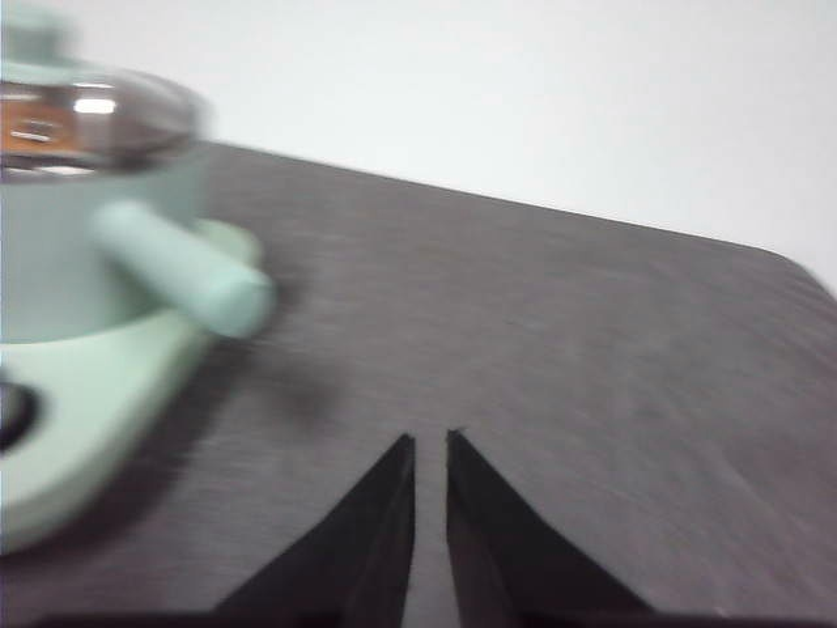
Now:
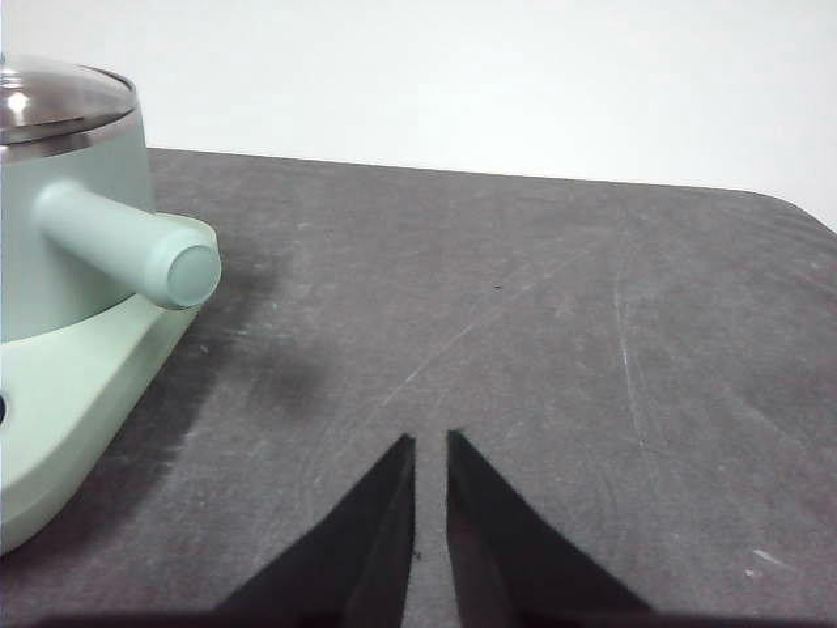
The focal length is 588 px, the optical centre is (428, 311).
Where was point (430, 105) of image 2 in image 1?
[466, 131]
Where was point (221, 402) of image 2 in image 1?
[241, 410]
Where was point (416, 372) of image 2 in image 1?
[423, 401]
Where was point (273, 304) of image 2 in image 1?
[295, 316]
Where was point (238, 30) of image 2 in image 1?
[291, 40]
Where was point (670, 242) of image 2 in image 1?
[681, 294]
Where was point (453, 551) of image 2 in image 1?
on the gripper
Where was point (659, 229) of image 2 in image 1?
[673, 279]
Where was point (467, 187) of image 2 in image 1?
[492, 215]
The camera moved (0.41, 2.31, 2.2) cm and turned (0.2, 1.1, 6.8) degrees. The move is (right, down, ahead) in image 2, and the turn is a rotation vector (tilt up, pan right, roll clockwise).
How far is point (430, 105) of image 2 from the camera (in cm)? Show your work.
Same point in image 1: (466, 131)
Lens distortion: small
Corrected for the turn = (466, 131) rotated by (-0.2, -1.1, -6.8) degrees = (433, 131)
Disparity in y = 131 - 105 = 26 px
Pixels from centre = 131 - 311 = -180 px
Depth = (focal length × move down - pixels from centre × move ahead) / disparity = (588 × 2.31 - (-180) × 2.2) / 26 = (1358.28 - (-396)) / 26 = 1754.28 / 26 = 67.5 cm
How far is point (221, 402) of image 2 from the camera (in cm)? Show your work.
Same point in image 1: (241, 410)
Lens distortion: small
Corrected for the turn = (241, 410) rotated by (-0.2, -1.1, -6.8) degrees = (242, 435)
Disparity in y = 435 - 402 = 33 px
Pixels from centre = 435 - 311 = 124 px
Depth = (focal length × move down - pixels from centre × move ahead) / disparity = (588 × 2.31 - 124 × 2.2) / 33 = (1358.28 - 272.8) / 33 = 1085.48 / 33 = 32.9 cm
